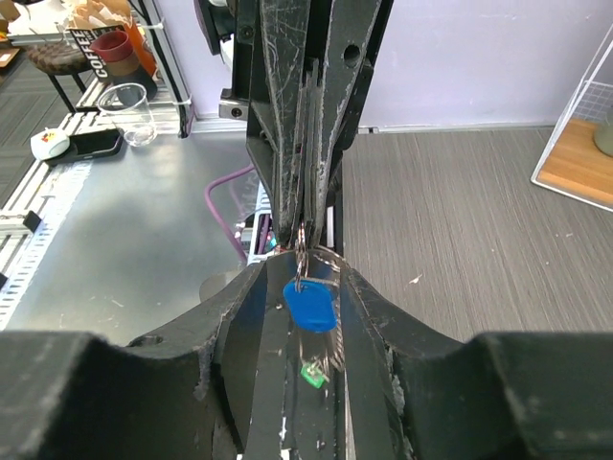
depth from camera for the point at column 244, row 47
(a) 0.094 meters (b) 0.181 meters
b
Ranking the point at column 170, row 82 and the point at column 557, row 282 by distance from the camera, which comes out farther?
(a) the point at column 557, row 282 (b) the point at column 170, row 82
b
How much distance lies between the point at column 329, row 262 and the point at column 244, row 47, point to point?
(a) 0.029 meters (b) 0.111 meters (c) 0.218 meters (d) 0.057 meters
b
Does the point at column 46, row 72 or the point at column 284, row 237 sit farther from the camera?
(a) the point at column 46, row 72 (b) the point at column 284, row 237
a
